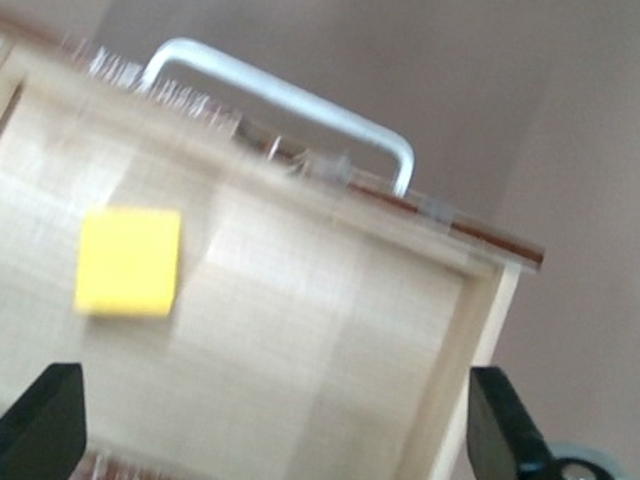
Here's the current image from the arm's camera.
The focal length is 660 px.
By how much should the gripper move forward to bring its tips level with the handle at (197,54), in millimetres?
358 millimetres
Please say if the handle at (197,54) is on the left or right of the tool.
left
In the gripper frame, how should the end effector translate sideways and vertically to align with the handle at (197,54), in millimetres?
left 83 millimetres / up 109 millimetres
